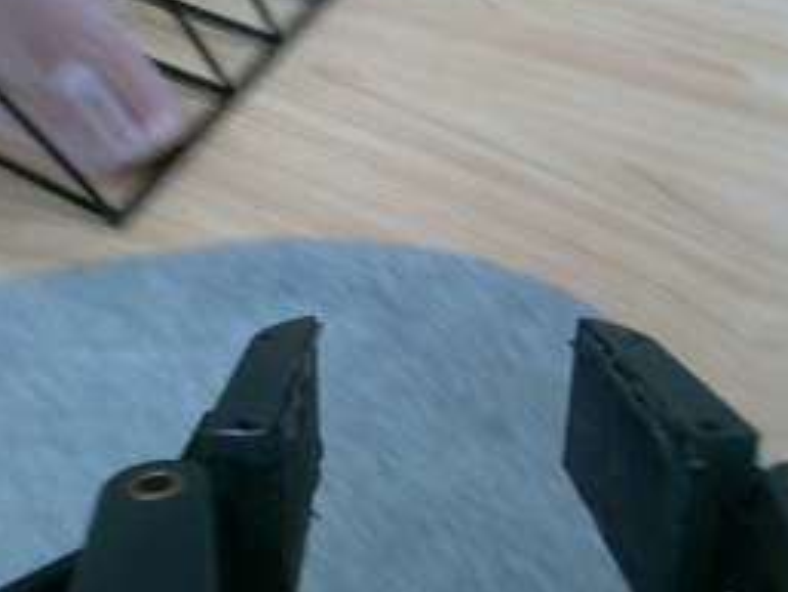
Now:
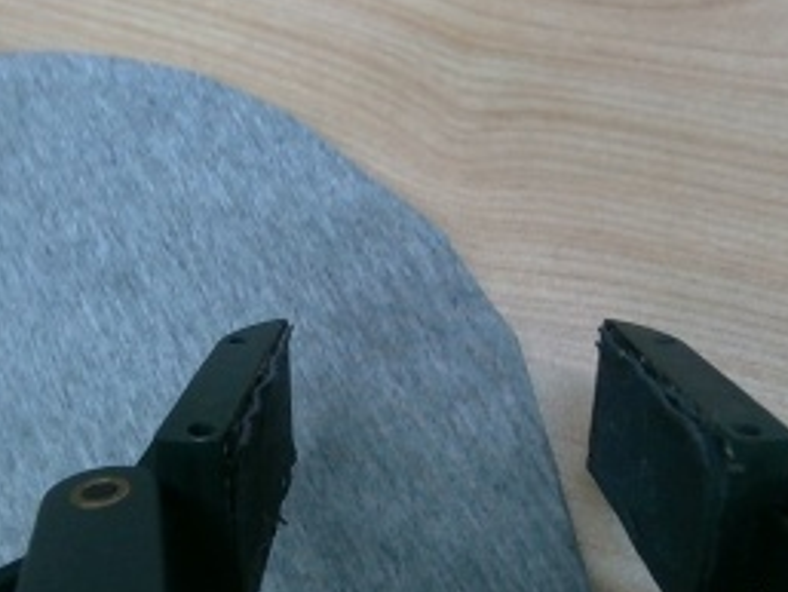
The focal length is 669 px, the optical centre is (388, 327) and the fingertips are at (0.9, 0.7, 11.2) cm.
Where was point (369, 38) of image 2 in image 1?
[647, 262]
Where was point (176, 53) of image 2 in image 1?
[521, 261]
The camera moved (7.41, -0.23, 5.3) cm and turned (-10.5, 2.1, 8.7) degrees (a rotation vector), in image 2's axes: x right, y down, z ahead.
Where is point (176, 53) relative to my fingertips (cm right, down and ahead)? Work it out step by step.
Same point in image 1: (521, 261)
Lens distortion: small
Without the rotation = (521, 261) rotated by (10.5, -2.1, -8.7) degrees = (479, 116)
Disparity in x = 479 - 176 = 303 px
Pixels from centre = 479 - 388 = 91 px
Depth = (focal length * move right - pixels from centre * move ahead) / disparity = (669 * 7.41 - 91 * 5.3) / 303 = (4957.29 - 482.3) / 303 = 4474.99 / 303 = 14.8 cm
Right of the camera = (x - centre x) * depth / focal length = (176 - 388) * 14.8 / 669 = -4.7 cm
Down from the camera = (y - centre y) * depth / focal length = (53 - 327) * 14.8 / 669 = -6.1 cm
Offset = (right, down, depth) - fingertips = (-4.7, -6.1, 14.8) - (0.9, 0.7, 11.2) = (-5.6, -6.8, 3.6) cm
If I closed now, would that point be between the fingertips? no
